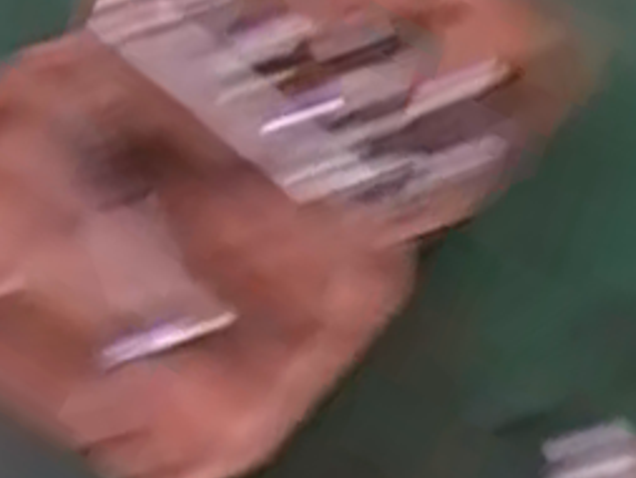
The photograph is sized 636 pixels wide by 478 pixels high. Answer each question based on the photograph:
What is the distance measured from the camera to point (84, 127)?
1.42 metres

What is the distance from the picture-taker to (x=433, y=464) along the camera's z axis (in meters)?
1.31

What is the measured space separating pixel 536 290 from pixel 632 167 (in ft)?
0.49

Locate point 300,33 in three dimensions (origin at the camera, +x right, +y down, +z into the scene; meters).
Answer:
(-0.016, -0.184, 1.494)

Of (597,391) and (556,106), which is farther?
(556,106)

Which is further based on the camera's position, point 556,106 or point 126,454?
point 556,106

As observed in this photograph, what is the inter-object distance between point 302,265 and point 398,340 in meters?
0.12

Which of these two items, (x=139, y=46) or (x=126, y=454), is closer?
(x=126, y=454)

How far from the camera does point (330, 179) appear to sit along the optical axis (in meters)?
1.43

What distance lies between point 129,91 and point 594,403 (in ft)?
1.57

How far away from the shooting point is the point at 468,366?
1.33 m

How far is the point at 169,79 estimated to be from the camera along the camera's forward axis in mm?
1437

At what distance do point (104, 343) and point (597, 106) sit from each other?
0.47 meters

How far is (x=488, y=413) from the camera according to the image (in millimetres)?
1320

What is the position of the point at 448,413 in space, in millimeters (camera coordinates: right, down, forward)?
(105, 140, 1314)

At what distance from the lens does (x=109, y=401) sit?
1.32 meters

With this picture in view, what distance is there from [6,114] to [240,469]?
0.38 meters

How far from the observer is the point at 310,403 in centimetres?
136.9

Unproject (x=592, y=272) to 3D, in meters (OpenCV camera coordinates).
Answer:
(0.227, 0.028, 1.360)

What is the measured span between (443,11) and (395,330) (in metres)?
0.34

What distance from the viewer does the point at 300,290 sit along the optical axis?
4.571 feet
